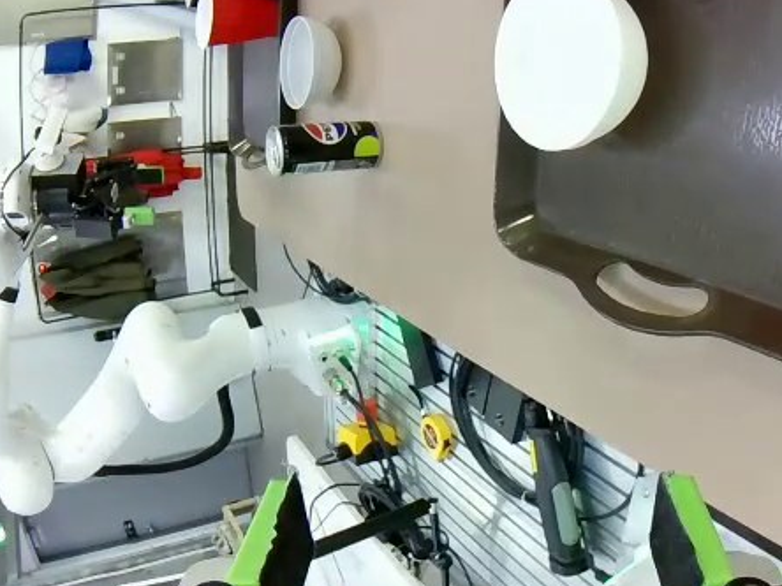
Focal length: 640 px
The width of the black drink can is 48 mm.
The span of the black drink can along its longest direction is 123 mm.
